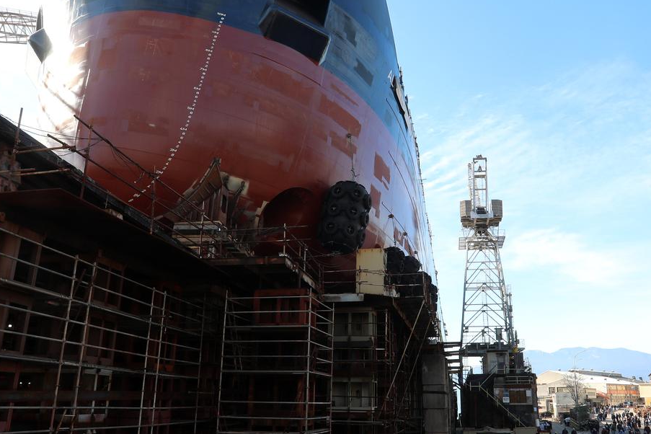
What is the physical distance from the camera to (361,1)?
21.3 metres

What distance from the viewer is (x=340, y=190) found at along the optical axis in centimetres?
1766

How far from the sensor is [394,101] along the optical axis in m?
25.1

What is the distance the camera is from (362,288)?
16938mm

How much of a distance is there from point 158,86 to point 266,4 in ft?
14.4

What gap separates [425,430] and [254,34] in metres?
20.3

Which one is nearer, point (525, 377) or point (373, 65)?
point (373, 65)

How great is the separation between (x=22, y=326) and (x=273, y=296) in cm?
540

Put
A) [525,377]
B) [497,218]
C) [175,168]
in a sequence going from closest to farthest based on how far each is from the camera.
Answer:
[175,168] < [525,377] < [497,218]

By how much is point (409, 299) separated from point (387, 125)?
7540mm

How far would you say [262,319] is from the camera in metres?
14.2

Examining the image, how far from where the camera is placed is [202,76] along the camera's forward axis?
1631 centimetres

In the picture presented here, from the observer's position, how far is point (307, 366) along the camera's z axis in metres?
12.4

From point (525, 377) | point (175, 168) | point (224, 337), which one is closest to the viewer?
point (224, 337)

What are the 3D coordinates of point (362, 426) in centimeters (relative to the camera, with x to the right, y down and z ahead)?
(114, 619, 1622)

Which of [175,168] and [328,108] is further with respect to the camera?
[328,108]

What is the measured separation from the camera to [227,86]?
16394 mm

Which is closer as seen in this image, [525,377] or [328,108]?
[328,108]

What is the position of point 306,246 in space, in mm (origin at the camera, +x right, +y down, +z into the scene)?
(-500, 865, 16065)

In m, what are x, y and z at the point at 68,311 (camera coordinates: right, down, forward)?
(-4.04, 1.49, 9.07)

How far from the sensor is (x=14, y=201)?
31.3 feet

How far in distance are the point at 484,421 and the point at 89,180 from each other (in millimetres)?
38246

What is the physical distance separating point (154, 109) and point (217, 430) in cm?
878
